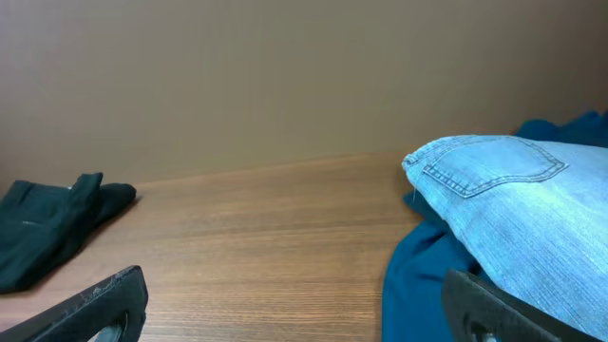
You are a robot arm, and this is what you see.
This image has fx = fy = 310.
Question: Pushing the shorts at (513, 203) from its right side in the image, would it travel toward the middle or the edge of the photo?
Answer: the middle

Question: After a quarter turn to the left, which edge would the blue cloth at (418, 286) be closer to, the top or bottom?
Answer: top

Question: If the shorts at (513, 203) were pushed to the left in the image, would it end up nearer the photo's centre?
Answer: yes

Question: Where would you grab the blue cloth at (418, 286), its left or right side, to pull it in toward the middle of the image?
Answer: left

